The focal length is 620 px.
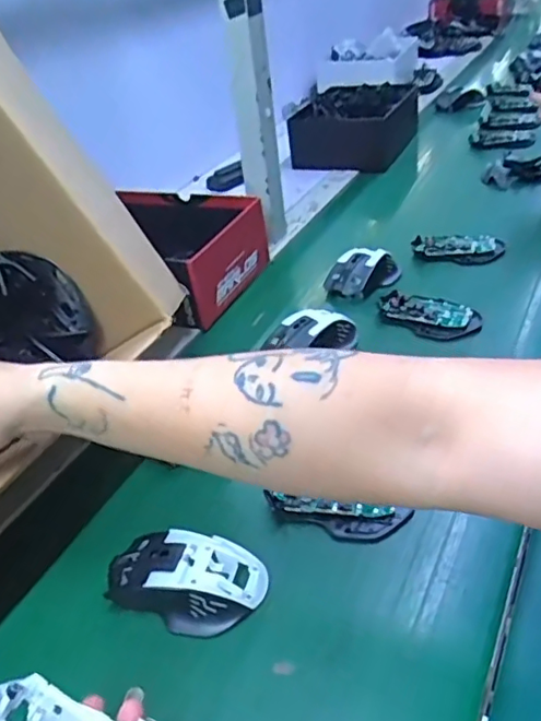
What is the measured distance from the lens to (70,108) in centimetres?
109.0

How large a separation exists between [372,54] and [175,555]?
136.2 centimetres

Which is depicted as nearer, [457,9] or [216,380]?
[216,380]

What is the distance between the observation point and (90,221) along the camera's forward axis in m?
0.526

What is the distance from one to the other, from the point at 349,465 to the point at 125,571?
0.716 feet

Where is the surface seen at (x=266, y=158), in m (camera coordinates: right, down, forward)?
(-0.005, -0.260, 0.833)

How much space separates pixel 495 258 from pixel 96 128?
0.720 m

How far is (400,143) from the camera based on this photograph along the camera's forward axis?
45.69 inches

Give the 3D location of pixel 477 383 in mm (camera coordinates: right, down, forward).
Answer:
(103, 12, 304)

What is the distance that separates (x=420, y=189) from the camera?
107.7cm

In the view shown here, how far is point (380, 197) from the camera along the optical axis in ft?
3.571

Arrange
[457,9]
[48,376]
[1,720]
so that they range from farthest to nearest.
[457,9]
[48,376]
[1,720]

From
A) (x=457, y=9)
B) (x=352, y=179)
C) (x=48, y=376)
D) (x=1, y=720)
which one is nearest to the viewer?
(x=1, y=720)

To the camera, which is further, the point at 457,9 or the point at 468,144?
the point at 457,9

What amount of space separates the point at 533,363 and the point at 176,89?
2.967 ft

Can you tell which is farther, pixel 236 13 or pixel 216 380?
pixel 236 13

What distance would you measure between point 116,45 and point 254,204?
1.284 ft

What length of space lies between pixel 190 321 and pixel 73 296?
0.637 ft

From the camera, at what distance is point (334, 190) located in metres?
1.053

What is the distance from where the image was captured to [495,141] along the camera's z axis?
1145 millimetres

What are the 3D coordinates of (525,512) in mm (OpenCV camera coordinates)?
(119, 71, 280)

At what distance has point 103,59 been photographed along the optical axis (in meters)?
1.018

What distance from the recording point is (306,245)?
1.169 metres
